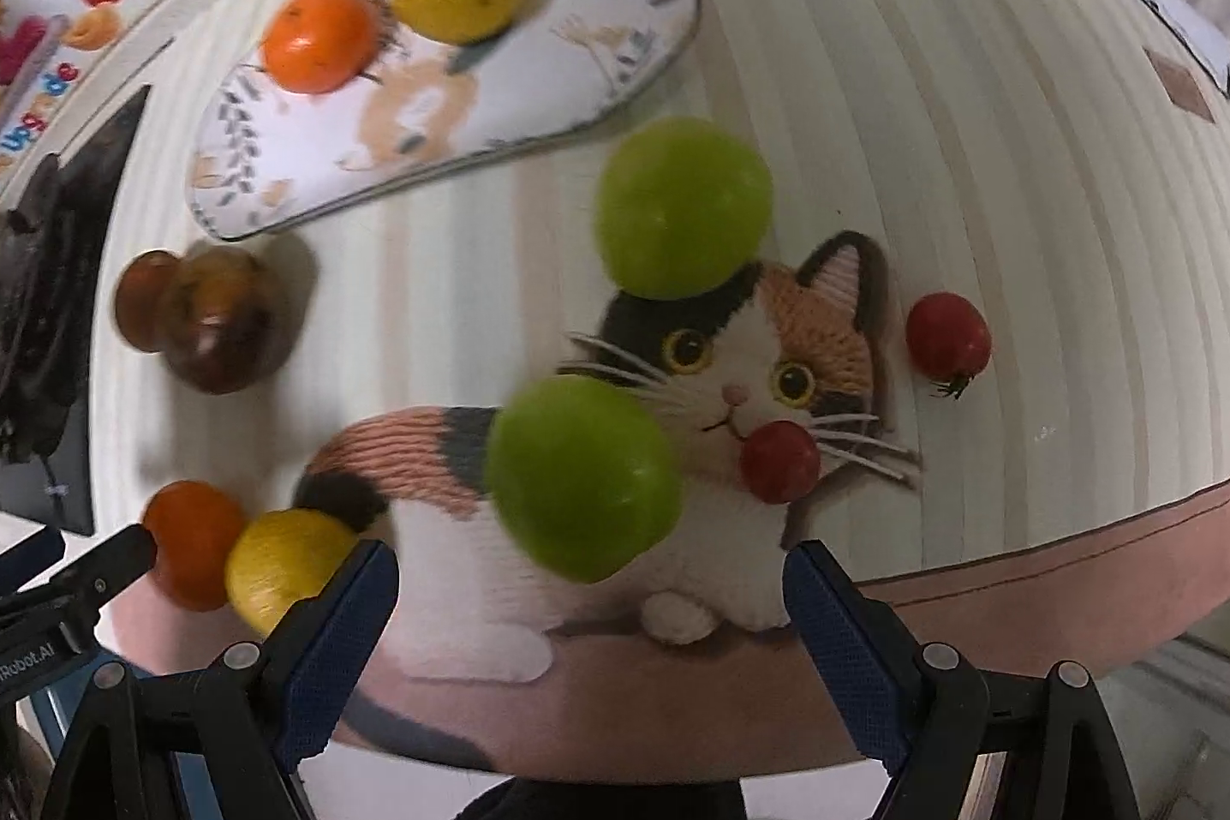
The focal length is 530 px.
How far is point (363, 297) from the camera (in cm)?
21.1
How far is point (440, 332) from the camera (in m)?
0.202
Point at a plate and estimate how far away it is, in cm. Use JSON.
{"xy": [613, 9], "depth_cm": 19.0}
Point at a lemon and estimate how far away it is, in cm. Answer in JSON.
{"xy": [284, 554], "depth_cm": 16.0}
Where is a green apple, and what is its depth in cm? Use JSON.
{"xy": [584, 481], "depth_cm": 13.9}
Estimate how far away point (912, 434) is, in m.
0.162
